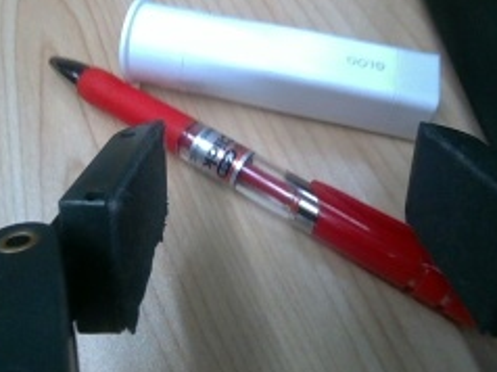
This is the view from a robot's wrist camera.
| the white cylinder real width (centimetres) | 2.4 |
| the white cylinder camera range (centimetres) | 12.4 |
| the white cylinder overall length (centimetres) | 8.9 |
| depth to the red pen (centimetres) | 11.2 |
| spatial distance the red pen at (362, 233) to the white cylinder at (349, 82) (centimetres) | 4.1 |
